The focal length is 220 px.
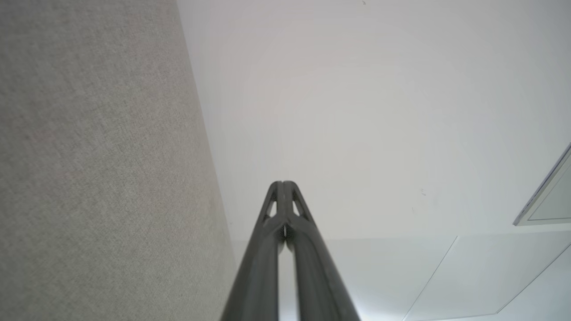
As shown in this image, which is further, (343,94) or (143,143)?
(343,94)

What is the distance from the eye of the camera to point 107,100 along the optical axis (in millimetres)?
167

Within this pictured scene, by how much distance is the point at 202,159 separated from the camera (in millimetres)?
356

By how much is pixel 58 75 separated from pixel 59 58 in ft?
0.037

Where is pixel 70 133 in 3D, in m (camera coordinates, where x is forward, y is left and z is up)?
(0.137, 0.141, 0.013)

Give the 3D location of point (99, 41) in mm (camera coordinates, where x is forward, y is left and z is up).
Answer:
(159, 141, 84)

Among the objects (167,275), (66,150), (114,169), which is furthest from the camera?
(167,275)

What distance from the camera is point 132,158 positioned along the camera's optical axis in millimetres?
192

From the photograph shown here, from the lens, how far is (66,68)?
13.4 centimetres

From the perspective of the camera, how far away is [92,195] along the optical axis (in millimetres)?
153

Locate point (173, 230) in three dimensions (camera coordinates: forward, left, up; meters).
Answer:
(0.255, 0.132, -0.092)

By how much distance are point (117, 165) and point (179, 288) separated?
7.00 inches

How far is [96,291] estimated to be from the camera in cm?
15.4

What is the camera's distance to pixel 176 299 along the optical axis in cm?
25.3

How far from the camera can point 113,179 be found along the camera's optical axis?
172 mm

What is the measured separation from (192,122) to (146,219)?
154 mm

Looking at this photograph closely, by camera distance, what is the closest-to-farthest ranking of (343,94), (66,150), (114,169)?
(66,150), (114,169), (343,94)

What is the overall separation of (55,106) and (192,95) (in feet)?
0.681

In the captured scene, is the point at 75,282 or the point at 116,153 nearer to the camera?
the point at 75,282

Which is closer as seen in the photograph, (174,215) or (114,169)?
(114,169)

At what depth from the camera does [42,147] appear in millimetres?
121

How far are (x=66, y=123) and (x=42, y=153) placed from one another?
0.94 inches

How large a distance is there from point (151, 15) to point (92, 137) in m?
0.151
